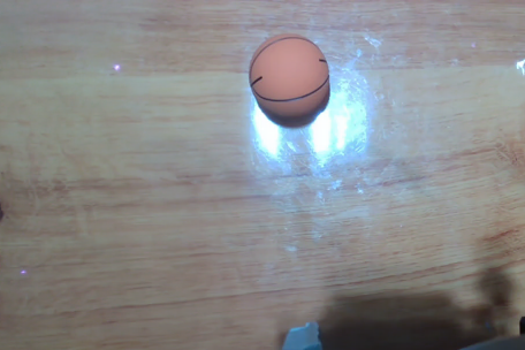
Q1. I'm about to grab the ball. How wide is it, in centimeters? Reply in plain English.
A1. The ball has a width of 5.7 cm.

